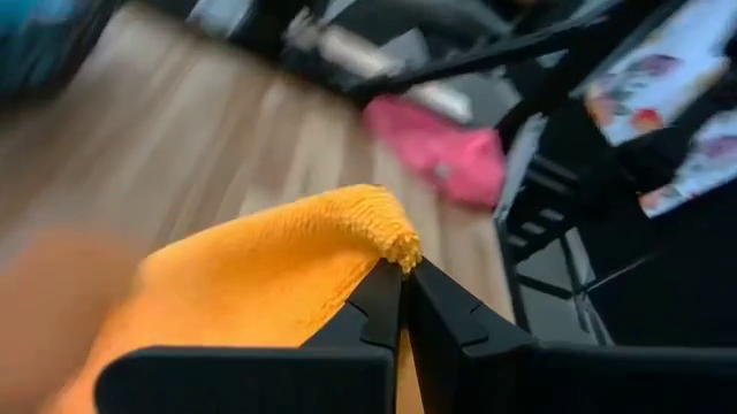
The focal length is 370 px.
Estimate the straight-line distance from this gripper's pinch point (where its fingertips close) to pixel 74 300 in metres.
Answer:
0.241

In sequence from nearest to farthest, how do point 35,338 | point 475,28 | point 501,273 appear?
point 35,338
point 501,273
point 475,28

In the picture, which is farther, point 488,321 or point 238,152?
point 238,152

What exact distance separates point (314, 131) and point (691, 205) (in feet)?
6.111

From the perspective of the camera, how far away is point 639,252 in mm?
1733

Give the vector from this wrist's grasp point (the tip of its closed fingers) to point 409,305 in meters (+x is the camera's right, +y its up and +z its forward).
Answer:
(-0.001, -0.004, -0.018)

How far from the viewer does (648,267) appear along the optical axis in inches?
65.51

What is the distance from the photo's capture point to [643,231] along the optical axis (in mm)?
1753

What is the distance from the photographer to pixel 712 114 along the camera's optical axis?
0.576m

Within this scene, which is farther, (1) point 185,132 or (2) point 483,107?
(2) point 483,107

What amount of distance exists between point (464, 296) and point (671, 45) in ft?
8.321

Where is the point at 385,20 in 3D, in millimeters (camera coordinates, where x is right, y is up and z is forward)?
(70, 945, 1839)

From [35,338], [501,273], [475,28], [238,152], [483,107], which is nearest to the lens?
[35,338]

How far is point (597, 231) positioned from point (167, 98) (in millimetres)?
2159

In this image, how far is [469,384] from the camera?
5.7cm

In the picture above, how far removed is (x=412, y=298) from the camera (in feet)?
0.292

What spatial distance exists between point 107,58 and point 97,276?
0.778 ft

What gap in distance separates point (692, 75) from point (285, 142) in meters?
2.182

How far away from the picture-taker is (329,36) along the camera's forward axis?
0.584m

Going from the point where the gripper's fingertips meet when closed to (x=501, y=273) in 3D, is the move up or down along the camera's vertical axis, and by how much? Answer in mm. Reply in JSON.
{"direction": "down", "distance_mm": 57}

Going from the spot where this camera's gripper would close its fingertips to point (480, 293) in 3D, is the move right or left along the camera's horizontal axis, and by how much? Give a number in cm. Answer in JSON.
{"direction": "right", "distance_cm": 11.2}

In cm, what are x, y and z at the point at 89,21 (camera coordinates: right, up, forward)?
(-21.5, 14.4, 28.1)

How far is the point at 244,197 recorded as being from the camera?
0.344 meters

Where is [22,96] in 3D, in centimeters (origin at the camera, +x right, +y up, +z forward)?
(-28.1, 9.2, 29.7)

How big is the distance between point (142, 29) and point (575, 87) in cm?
53.6

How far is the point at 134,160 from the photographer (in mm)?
313

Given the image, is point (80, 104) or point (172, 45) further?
point (172, 45)
